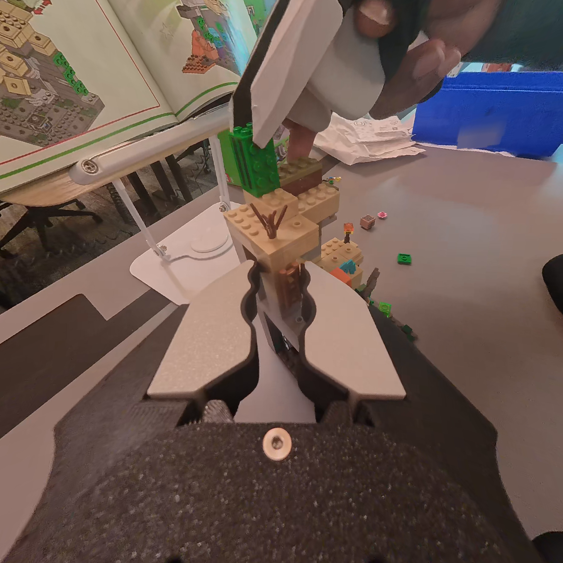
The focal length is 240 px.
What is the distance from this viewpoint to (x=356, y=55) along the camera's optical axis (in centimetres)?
10.7

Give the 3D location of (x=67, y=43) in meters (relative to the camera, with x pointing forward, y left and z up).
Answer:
(0.192, 0.174, 0.194)

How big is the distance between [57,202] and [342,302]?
0.268 metres

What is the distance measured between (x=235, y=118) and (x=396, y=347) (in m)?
0.129

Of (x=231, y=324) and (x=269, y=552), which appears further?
(x=231, y=324)

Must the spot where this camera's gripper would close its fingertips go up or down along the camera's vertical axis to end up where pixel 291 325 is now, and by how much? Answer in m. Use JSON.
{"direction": "down", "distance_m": 0.038}

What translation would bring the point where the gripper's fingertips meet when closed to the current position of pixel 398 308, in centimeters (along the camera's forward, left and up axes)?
(13.2, -13.8, -4.1)

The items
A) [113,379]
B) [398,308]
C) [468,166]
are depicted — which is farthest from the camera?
[468,166]

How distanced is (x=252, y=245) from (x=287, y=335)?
72mm

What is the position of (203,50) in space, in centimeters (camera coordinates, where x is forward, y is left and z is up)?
(23.0, 7.5, 22.4)

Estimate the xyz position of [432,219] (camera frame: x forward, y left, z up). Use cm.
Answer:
(37.3, -23.8, 9.8)

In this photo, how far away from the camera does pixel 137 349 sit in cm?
7.4

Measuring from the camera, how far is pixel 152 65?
0.763 ft

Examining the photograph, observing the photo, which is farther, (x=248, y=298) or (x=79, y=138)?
(x=79, y=138)

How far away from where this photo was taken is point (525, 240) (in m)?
0.322

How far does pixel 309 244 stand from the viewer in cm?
12.7

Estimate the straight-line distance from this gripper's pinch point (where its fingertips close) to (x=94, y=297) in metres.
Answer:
0.338

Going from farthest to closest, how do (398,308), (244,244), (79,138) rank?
1. (398,308)
2. (79,138)
3. (244,244)

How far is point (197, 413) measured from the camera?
2.50 inches

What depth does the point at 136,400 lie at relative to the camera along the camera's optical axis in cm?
6.0

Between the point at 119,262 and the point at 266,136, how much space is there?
0.389m

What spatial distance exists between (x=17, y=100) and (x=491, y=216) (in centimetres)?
55.6

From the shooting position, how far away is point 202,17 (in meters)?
0.230

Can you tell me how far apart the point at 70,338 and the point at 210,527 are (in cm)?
36.8

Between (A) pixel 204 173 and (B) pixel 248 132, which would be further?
(A) pixel 204 173

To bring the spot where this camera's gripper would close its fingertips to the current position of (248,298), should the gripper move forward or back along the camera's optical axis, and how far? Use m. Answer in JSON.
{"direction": "back", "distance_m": 0.045}

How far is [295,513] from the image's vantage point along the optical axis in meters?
0.040
